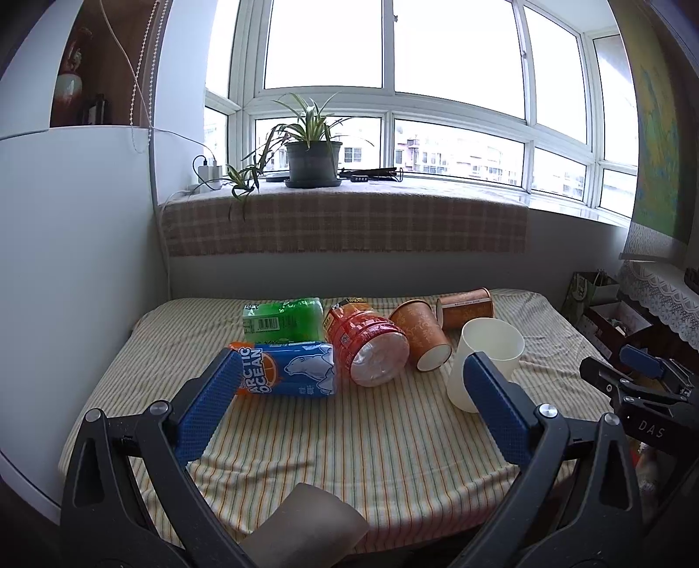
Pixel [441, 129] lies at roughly forty-seven inches from the camera.
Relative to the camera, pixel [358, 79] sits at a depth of forty-one inches.
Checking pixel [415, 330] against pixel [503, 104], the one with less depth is pixel [415, 330].
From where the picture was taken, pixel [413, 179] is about forty-seven inches away.
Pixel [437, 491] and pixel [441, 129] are fifty-seven inches apart.
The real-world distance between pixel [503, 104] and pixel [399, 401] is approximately sixty-four inches.
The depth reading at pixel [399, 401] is eleven inches.
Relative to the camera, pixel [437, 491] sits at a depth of seven inches.
